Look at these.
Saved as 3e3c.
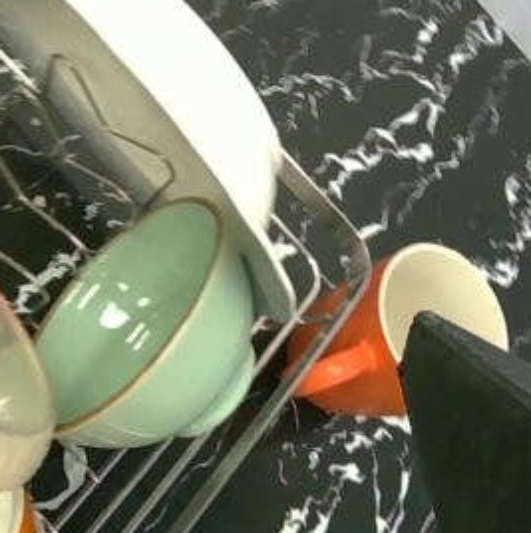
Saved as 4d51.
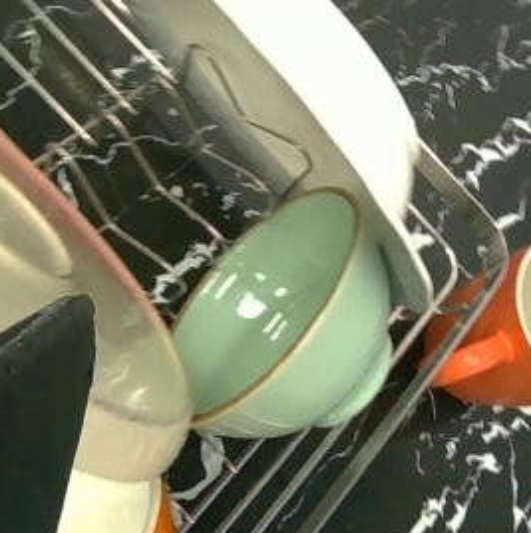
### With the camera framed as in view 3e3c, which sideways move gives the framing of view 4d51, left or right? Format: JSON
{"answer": "left"}

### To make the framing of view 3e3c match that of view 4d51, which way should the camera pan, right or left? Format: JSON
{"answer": "left"}

